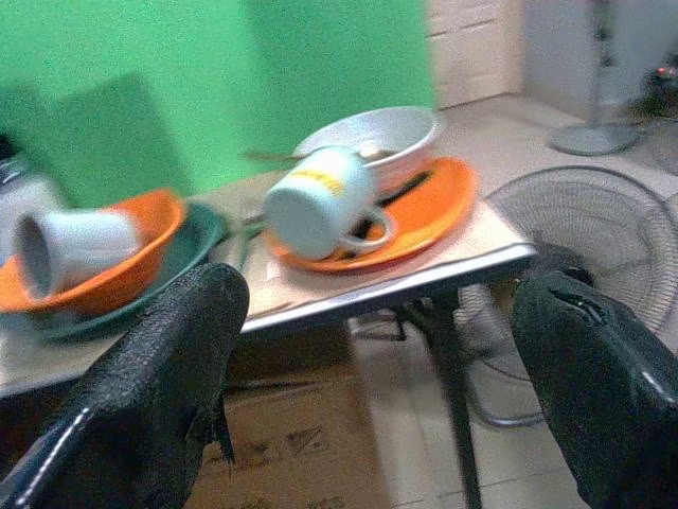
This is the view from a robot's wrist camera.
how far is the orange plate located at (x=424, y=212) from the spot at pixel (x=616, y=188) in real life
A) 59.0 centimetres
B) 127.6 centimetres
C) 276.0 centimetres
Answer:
A
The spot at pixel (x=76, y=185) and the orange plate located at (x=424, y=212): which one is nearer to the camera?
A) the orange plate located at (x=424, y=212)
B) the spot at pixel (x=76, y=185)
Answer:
A
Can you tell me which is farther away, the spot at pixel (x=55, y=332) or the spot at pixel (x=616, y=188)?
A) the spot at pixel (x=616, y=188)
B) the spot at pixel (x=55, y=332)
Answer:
A
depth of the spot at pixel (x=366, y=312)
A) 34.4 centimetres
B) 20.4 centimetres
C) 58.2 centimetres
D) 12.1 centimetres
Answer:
A
